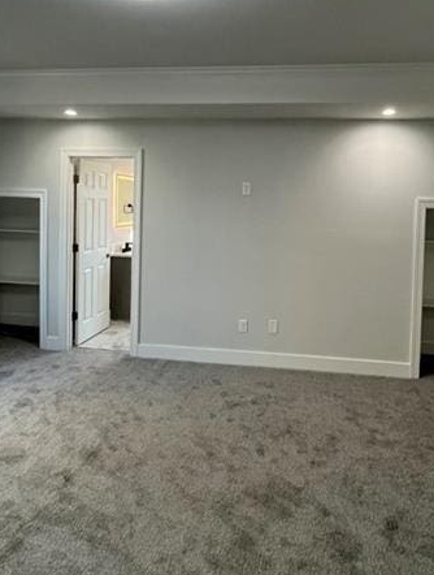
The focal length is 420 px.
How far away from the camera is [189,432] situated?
3.24 m

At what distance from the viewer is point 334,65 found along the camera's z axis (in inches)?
122

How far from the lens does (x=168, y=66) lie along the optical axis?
334 centimetres

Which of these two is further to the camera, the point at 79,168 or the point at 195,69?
the point at 79,168

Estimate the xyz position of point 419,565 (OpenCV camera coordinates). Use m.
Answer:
(0.93, 1.24, 2.11)

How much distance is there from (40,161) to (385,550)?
4.40 meters

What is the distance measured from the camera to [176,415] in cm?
347

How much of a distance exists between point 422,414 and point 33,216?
4684 mm

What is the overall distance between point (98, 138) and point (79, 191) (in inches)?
25.6

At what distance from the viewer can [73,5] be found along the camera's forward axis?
7.53 feet

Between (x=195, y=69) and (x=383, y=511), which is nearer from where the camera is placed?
(x=383, y=511)

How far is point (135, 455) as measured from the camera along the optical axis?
2.97 metres

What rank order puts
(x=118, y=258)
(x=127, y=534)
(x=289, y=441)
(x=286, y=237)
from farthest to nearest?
1. (x=118, y=258)
2. (x=286, y=237)
3. (x=289, y=441)
4. (x=127, y=534)

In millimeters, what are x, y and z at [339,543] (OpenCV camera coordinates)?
(606, 1202, 2245)

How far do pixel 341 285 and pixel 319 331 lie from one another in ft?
1.66

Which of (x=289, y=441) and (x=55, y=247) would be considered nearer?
(x=289, y=441)

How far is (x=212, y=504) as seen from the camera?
2.52 metres

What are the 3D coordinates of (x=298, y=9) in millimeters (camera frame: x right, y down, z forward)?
(472, -1616, 2195)

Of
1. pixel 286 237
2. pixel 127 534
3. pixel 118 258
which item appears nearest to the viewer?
pixel 127 534

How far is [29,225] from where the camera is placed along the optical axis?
17.3 feet

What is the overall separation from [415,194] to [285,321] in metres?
1.77

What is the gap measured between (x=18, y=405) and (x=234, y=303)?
2.03m

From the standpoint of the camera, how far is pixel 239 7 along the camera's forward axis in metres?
2.20
